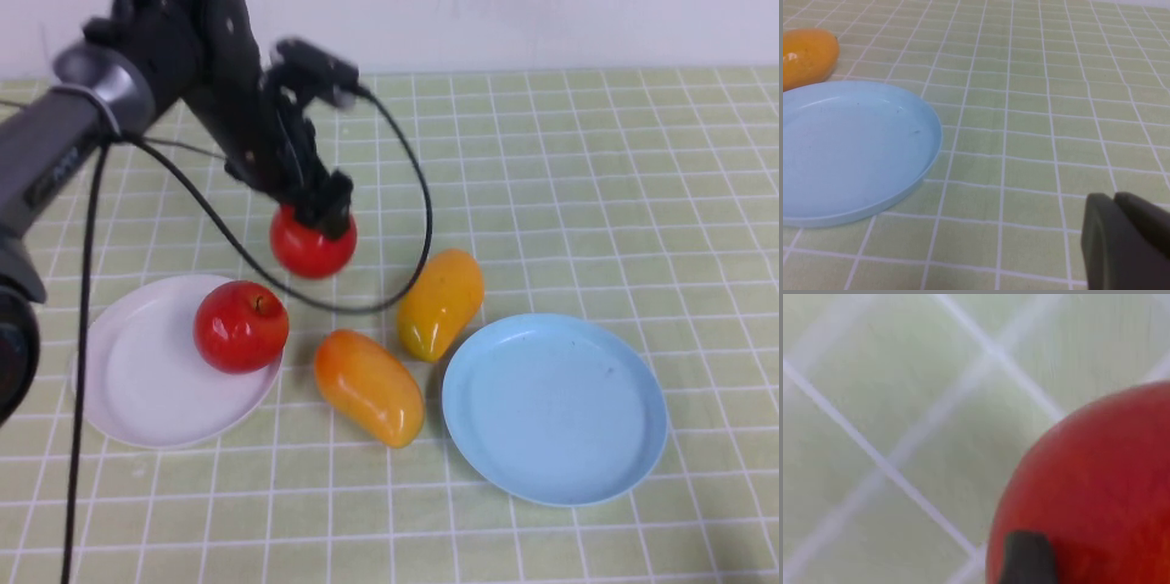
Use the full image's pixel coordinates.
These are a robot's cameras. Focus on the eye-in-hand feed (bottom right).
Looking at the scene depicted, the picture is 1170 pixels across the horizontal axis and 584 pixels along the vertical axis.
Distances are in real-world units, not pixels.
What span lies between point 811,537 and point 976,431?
0.201 ft

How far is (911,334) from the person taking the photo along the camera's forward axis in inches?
8.21

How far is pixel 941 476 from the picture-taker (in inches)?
8.40

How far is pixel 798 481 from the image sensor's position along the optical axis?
21.3cm

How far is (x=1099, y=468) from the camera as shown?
0.108 metres

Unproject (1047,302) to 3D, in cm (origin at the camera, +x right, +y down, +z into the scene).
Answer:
(2.1, -4.1, 20.8)

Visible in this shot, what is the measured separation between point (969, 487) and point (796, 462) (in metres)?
0.054

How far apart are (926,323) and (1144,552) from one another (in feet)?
0.407

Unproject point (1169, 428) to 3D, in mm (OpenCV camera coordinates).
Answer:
(30, -2, 109)

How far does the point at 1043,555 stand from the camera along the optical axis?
100 mm

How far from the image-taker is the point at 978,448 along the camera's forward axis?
21.2 cm

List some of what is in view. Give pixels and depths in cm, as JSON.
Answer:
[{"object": "apple", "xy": [1168, 500], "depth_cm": 10.4}]

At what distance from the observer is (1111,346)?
20.9 cm

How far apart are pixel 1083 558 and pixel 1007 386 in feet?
0.369

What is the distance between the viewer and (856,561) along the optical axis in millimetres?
216
